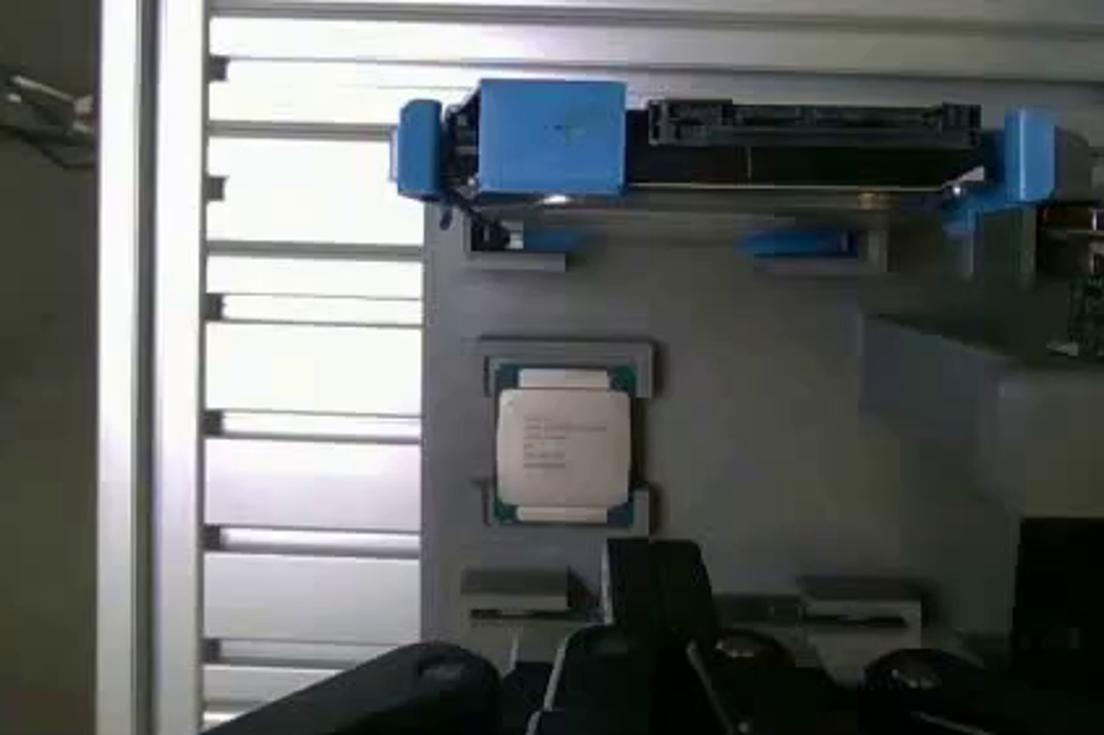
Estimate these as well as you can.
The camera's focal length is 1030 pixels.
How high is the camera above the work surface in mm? It's 343 millimetres up.
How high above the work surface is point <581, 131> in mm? Its height is 161 millimetres.
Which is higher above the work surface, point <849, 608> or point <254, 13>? Point <849, 608> is higher.
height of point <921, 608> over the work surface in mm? It's 26 millimetres up.
